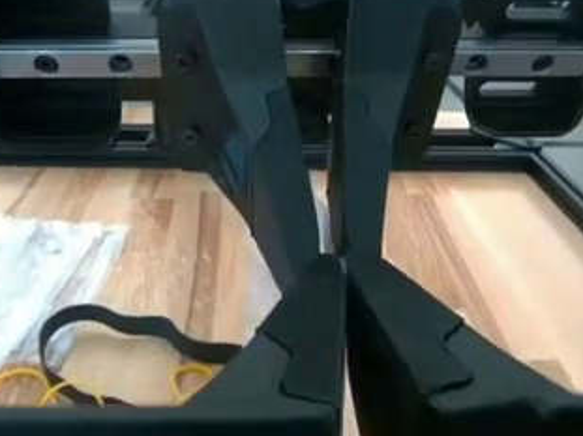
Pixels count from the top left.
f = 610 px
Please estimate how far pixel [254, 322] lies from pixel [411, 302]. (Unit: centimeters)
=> About 33.9cm.
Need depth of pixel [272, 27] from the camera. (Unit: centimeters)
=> The camera is 14.2cm from pixel [272, 27].
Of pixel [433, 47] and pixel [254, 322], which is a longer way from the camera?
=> Pixel [254, 322] is farther.
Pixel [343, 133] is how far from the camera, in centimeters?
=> It's roughly 13.7cm from the lens.
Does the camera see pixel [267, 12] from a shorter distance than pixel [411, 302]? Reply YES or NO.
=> NO
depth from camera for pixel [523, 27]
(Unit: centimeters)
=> It's about 17.9cm away.
